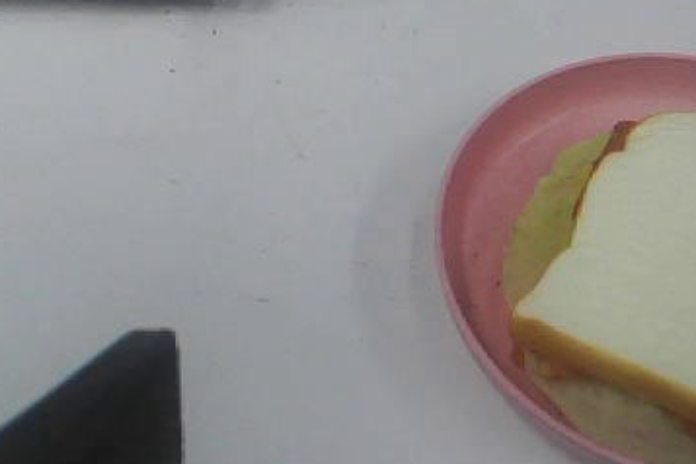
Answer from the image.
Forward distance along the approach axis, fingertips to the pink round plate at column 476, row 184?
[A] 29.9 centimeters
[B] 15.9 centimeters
[A]
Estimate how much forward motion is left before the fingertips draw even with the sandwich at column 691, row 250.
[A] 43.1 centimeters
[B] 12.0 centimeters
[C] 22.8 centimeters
[C]
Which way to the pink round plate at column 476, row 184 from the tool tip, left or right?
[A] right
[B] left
[A]
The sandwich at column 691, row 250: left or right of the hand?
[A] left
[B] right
[B]
